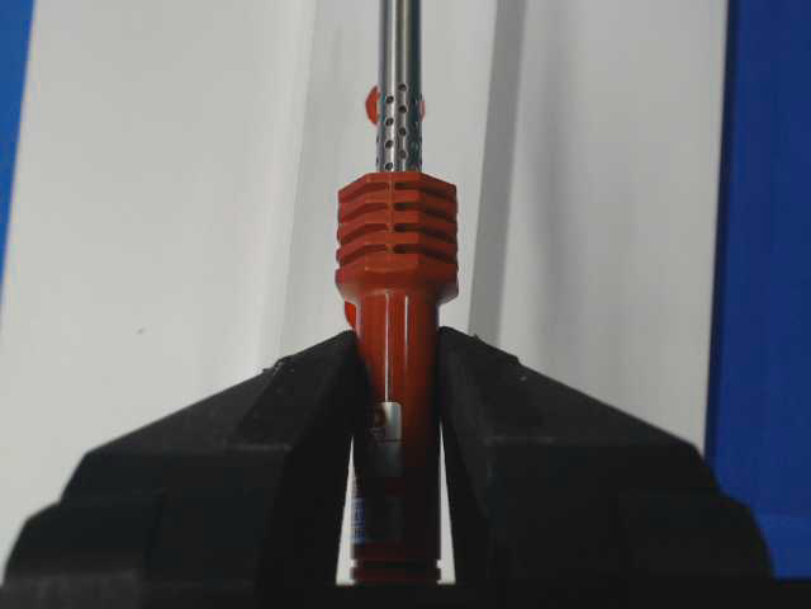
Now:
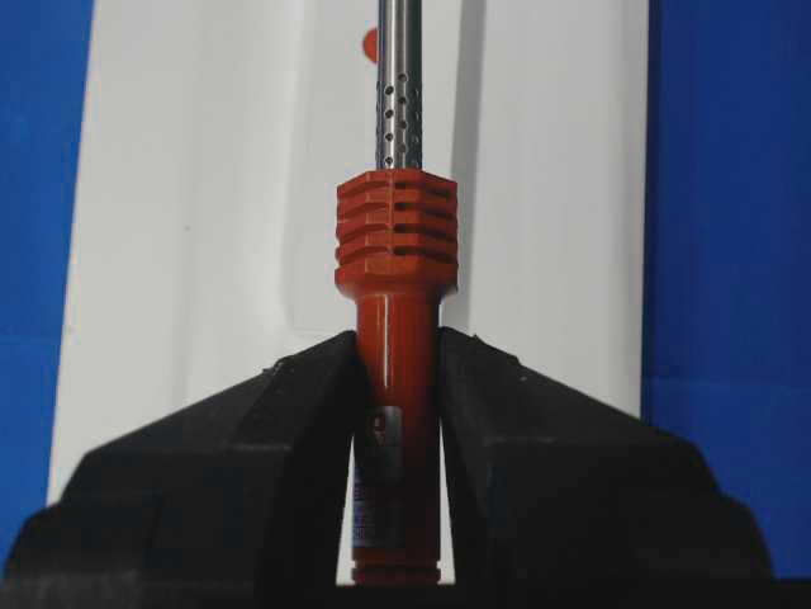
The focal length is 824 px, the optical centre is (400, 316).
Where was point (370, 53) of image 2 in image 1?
[372, 114]
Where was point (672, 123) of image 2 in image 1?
[746, 188]
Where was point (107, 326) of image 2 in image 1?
[40, 447]
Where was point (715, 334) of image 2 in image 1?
[789, 452]
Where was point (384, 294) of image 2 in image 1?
moved
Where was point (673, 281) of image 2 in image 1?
[740, 386]
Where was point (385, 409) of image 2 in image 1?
moved
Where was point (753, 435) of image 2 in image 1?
out of view
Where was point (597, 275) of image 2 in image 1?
[648, 382]
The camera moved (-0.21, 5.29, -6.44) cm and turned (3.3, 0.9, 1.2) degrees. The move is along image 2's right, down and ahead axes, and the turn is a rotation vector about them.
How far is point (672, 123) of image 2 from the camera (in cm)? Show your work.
In image 1: (746, 188)
Lens distortion: small
With the camera's turn undone = (746, 188) rotated by (-3.3, -0.9, -1.2) degrees = (726, 230)
Parallax in y = 230 − 123 = 107 px
Pixels from centre = 230 − 316 = -86 px
Depth = (focal length × move down − pixels from centre × move ahead) ÷ parallax = (824 × 5.29 − (-86) × (-6.44)) ÷ 107 = (4358.96 − 553.84) ÷ 107 = 3805.12 ÷ 107 = 35.6 cm
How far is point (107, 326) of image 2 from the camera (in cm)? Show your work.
In image 1: (40, 447)
Lens distortion: small
With the camera's turn undone = (40, 447) rotated by (-3.3, -0.9, -1.2) degrees = (24, 505)
Parallax in y = 505 − 326 = 179 px
Pixels from centre = 505 − 316 = 189 px
Depth = (focal length × move down − pixels from centre × move ahead) ÷ parallax = (824 × 5.29 − 189 × (-6.44)) ÷ 179 = (4358.96 − (-1217.16)) ÷ 179 = 5576.12 ÷ 179 = 31.2 cm
